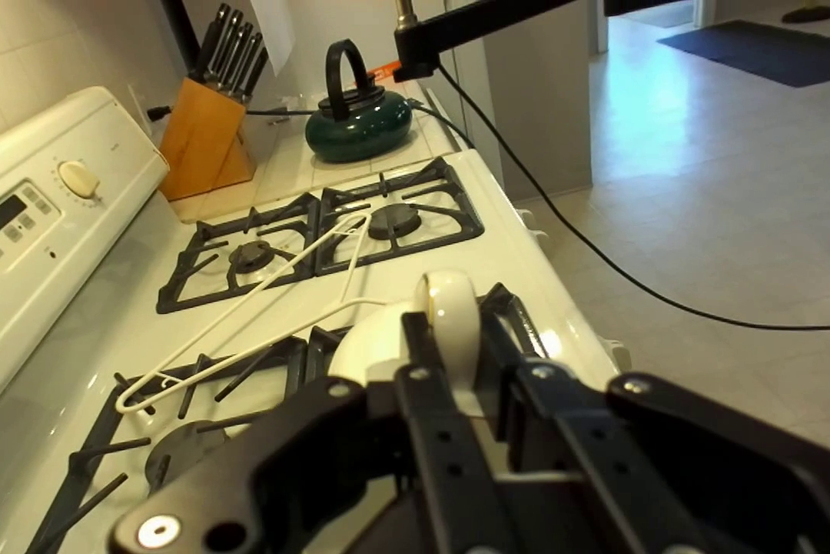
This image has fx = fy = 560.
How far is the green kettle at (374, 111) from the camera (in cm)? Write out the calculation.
Actual size ≈ 18.8 cm
Endpoints: (326, 97), (411, 122)
Size in the image = sqrt((411 - 326)^2 + (122 - 97)^2) = 89 px
Depth = focal length * actual size / size in the image = 560 * 18.8 / 89 = 118.3 cm
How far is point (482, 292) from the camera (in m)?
0.646
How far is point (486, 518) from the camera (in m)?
0.076
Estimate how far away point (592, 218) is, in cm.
259.8
